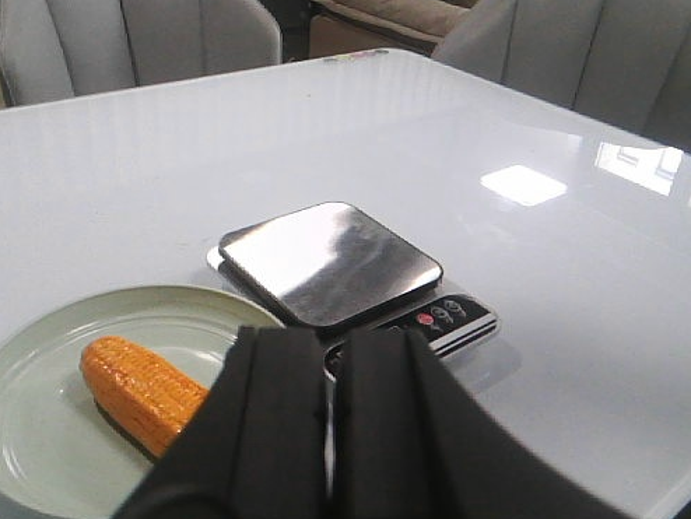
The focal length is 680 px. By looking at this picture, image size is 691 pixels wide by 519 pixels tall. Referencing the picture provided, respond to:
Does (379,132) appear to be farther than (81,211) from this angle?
Yes

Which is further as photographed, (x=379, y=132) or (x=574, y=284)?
(x=379, y=132)

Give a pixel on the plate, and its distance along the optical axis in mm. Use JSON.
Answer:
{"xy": [27, 435], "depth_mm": 403}

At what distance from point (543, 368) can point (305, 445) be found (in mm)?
452

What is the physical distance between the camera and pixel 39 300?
20.75 inches

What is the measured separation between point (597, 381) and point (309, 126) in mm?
491

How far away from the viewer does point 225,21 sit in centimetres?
121.4

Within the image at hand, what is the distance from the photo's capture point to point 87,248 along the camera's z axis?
23.33 inches

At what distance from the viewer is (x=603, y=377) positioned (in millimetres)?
504

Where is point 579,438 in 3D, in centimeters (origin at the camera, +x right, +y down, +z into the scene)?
(15.0, 11.4, 45.4)

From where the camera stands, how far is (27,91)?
102.6cm

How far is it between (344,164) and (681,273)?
0.357 m

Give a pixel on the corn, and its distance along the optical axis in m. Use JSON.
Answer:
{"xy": [140, 393], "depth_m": 0.390}

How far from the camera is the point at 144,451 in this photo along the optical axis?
0.404 metres

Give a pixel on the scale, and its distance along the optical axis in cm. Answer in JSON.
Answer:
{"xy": [330, 265], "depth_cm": 52.7}

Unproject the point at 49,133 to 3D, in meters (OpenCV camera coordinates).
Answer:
(-0.343, -0.146, 0.787)

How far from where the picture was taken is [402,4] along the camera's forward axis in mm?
1815

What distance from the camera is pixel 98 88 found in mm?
1178

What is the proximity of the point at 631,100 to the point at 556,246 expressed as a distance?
0.571 meters

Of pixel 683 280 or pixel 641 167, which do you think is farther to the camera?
pixel 641 167
